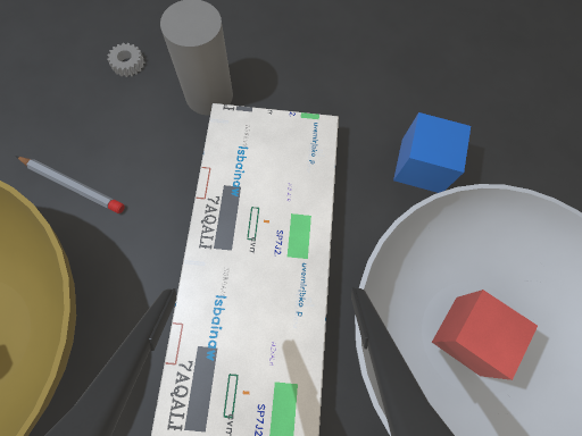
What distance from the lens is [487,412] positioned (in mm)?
256

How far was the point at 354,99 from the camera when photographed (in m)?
0.34

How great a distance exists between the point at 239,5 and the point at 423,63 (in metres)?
0.18

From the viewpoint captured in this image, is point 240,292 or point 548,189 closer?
point 240,292

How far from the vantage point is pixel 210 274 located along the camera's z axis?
26.1cm

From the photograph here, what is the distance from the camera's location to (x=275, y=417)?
23.5 centimetres

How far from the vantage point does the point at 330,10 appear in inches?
14.45

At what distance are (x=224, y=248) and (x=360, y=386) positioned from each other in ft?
0.43

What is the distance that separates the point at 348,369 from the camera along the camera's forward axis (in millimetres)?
266

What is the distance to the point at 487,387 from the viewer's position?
0.26 meters

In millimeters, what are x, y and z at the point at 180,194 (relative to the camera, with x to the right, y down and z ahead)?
(-85, -18, 302)

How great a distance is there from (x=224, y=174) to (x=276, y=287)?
9.1 cm

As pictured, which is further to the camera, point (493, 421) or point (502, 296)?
point (502, 296)

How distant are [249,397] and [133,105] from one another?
9.66 inches

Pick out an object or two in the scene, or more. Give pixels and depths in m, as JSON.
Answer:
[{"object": "gear", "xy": [125, 53], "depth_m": 0.335}, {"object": "pencil", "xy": [73, 184], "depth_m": 0.293}, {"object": "box", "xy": [254, 279], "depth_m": 0.261}, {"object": "cylinder", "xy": [198, 53], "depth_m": 0.259}, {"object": "bowl", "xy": [510, 266], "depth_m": 0.285}, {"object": "cube", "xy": [485, 335], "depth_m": 0.236}]

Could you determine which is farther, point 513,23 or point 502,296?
point 513,23

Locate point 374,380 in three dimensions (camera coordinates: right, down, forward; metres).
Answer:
(0.050, 0.098, 0.235)

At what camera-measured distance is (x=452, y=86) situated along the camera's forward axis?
0.34 meters
